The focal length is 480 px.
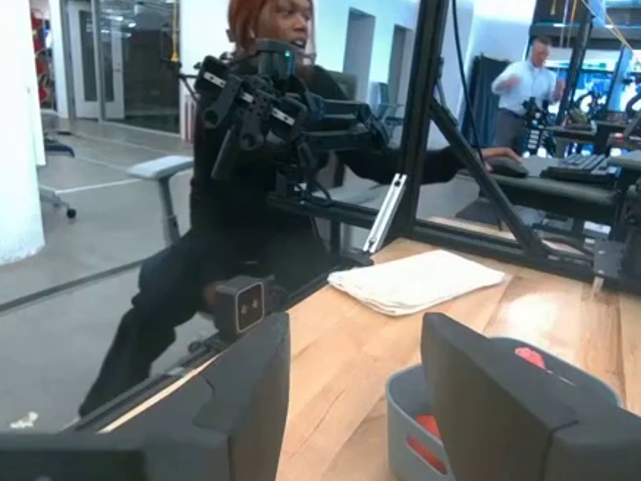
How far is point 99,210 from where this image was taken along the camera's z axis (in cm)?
350.9

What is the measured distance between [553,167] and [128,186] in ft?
12.506

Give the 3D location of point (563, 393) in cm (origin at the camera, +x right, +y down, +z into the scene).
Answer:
(3.5, 2.2, 6.7)

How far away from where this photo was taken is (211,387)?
0.068m

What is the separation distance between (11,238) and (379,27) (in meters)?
4.079

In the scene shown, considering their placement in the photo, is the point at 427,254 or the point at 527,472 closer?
the point at 527,472

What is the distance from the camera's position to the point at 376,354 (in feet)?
1.531

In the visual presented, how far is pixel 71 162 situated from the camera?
176.96 inches

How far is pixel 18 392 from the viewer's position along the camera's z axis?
1.588m

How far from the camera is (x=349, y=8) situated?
4.948 metres

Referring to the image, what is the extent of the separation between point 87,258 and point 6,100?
89.2cm

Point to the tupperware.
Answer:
(409, 418)

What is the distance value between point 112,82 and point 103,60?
22.3 cm

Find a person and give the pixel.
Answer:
(248, 170)

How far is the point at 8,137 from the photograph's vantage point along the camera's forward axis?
2.345 m

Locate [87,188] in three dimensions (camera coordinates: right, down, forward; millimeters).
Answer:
(-1973, -440, 4009)

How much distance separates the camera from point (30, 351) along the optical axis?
1.811 m

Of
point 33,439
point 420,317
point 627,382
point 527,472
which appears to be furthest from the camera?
point 420,317

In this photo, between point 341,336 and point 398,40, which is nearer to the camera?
point 341,336
